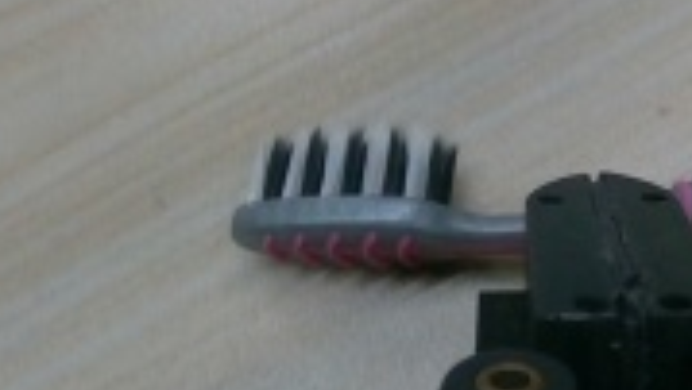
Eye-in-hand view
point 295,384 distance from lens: 119 mm.
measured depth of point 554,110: 124 mm.
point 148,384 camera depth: 125 mm.
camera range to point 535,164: 121 mm.
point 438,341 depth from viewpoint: 115 mm.
